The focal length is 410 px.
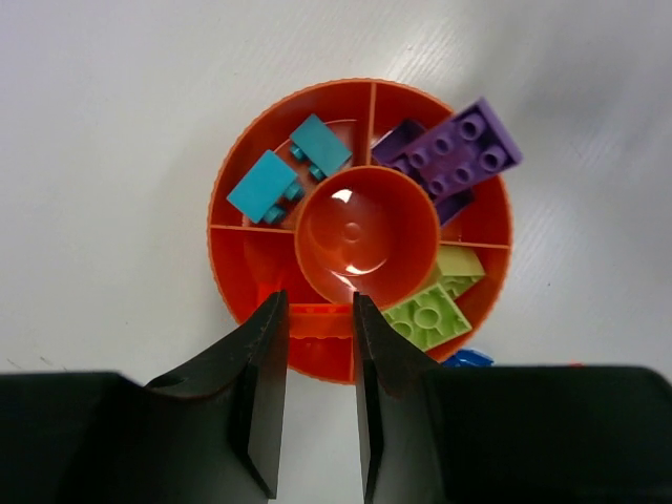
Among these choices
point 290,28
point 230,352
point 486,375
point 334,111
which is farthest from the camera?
point 290,28

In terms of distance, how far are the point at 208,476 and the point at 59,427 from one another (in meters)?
0.037

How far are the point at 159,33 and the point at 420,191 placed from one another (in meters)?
0.223

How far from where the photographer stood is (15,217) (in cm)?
28.1

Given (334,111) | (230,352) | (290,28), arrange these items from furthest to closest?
(290,28) > (334,111) > (230,352)

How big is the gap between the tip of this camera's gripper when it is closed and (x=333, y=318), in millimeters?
7

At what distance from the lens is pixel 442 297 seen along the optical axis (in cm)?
20.1

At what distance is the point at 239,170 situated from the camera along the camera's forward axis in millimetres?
206

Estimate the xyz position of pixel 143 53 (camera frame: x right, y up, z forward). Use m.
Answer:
(-0.133, 0.135, 0.275)

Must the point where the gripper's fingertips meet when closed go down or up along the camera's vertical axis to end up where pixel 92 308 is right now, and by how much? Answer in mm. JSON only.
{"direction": "down", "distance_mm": 21}

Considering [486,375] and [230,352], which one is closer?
[486,375]

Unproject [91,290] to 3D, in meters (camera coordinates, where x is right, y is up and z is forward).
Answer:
(-0.175, -0.027, 0.288)

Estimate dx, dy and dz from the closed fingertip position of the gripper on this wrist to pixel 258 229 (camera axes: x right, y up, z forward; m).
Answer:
(-0.032, 0.029, 0.048)

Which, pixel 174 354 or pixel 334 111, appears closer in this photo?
pixel 334 111

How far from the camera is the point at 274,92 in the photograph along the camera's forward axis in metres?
0.282

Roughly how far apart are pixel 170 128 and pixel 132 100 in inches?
1.23

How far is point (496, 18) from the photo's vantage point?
0.930 ft

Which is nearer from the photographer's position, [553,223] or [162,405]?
[162,405]

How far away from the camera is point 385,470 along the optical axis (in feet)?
0.212

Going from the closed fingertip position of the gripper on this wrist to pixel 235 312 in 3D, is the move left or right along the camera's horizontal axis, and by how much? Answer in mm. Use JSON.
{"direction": "left", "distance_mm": 44}

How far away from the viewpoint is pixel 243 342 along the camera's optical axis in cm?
9.6

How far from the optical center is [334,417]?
0.995 ft

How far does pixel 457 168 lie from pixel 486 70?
0.145 meters

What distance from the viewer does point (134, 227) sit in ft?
0.936

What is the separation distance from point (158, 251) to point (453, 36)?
0.255 m

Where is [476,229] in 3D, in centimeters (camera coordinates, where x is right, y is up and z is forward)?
(7.7, 1.3, 23.2)

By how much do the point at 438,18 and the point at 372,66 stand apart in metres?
0.057
